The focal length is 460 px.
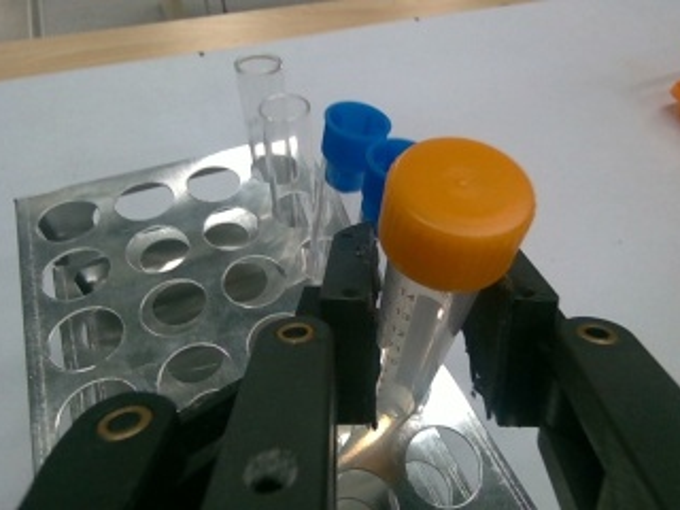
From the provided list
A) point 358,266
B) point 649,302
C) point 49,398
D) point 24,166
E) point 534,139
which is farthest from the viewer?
point 534,139

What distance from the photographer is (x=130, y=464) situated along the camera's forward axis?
5.4 centimetres

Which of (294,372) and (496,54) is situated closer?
(294,372)

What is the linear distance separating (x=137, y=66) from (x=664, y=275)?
14.71 inches

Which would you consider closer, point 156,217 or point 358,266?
point 358,266

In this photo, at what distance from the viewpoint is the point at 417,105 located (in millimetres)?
333

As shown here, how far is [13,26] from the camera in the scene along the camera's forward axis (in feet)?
5.596

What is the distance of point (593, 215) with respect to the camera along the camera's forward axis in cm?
27.1

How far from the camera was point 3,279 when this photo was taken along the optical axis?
222 millimetres

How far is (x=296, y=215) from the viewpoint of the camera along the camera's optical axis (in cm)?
15.6

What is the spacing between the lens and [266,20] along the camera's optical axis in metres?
0.441

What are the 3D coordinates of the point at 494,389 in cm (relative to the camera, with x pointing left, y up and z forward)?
(-2.8, -2.5, 8.2)

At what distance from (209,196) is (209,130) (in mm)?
155

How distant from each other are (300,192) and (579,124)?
0.890 feet

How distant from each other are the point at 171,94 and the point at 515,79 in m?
0.265

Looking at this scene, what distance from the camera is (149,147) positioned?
0.939ft

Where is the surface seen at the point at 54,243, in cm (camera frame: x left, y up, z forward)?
(8.8, 0.4, 14.7)
